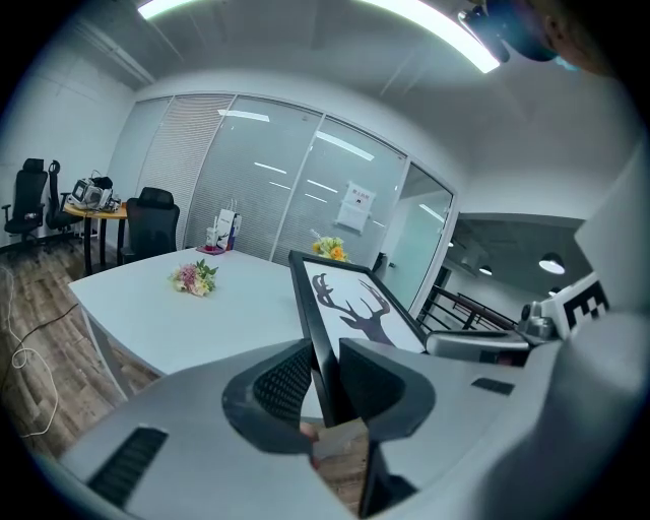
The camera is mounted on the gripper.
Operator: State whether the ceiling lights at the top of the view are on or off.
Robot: They are on.
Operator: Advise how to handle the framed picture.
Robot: Grip it firmly by the frame's edge and avoid pressing on the picture's surface.
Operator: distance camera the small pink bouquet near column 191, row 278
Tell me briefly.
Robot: It's roughly 0.416m from the lens.
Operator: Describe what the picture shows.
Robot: A wide-angle view of an office shows a gripper at a black-framed picture of a deer's head, with a white table, flowers, office chairs and a glass partition beyond.
